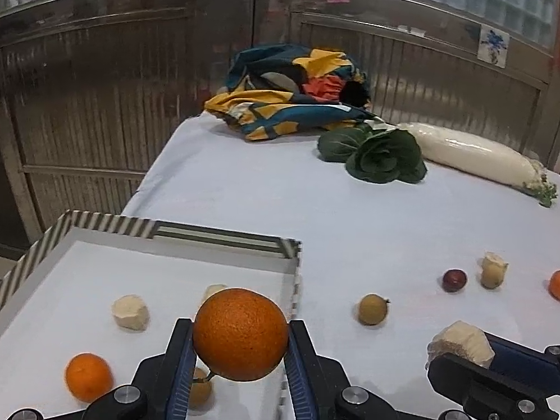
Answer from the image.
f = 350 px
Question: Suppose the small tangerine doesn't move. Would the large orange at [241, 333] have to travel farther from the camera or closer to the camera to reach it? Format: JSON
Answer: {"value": "farther"}

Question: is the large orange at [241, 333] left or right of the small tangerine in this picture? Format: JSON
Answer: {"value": "right"}

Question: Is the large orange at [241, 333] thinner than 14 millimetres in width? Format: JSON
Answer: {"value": false}

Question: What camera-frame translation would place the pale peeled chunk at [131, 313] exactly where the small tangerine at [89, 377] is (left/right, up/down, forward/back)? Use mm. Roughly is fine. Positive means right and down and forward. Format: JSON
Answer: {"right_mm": -13, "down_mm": 32, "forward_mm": -52}

